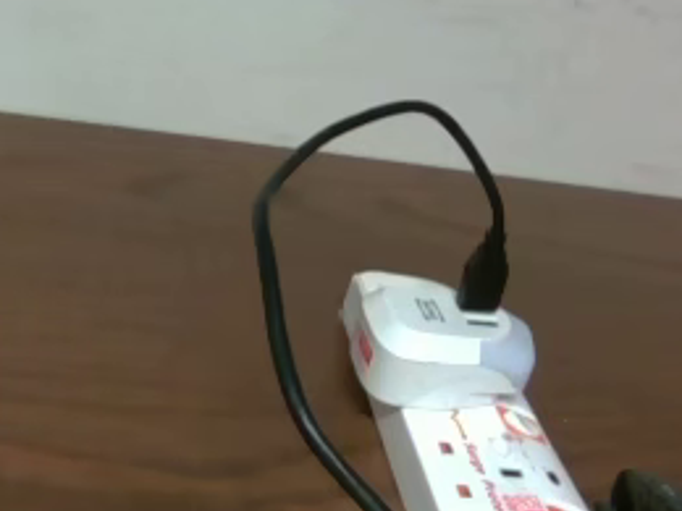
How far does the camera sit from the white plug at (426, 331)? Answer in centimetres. Looks like 35.7 centimetres.
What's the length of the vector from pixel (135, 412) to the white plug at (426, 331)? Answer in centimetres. Approximately 12.3 centimetres.
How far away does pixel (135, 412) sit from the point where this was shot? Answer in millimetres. It's roughly 348 millimetres from the lens.
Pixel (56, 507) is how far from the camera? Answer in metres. Approximately 0.294 metres.
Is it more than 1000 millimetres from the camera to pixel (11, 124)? no
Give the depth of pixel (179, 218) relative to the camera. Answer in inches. I'd say 19.6 inches.
